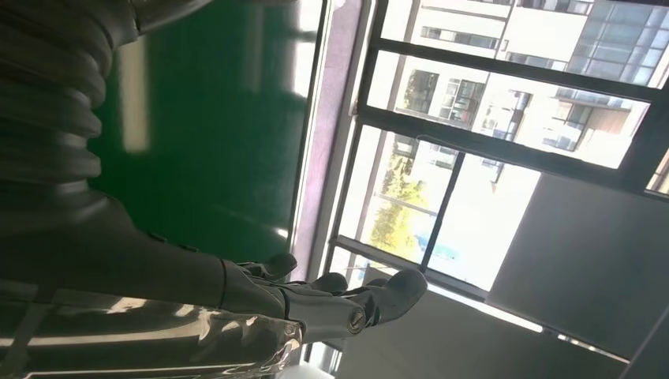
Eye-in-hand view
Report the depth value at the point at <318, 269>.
3.3 m.

